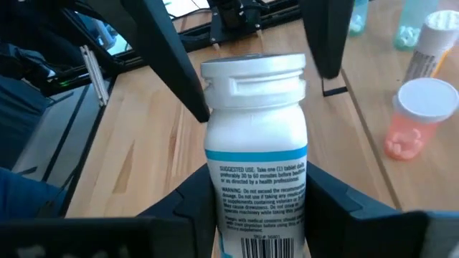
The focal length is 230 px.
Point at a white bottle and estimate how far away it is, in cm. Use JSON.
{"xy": [255, 144], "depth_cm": 7.3}
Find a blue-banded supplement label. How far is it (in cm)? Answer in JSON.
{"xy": [259, 178], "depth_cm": 7.6}
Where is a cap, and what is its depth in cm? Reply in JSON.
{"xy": [426, 99], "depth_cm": 12.2}
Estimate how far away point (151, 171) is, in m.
0.429
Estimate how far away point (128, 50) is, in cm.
65.6
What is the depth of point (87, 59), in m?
0.579
